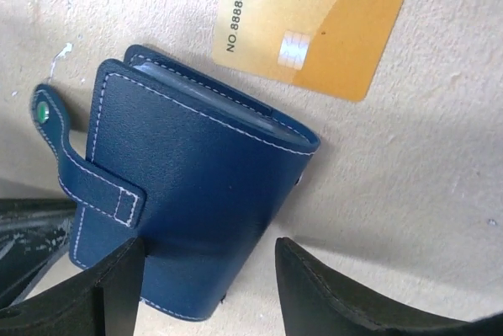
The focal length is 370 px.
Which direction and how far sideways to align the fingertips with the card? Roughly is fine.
0.03 m to the right
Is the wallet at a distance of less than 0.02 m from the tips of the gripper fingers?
No
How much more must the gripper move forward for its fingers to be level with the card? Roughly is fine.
0.03 m
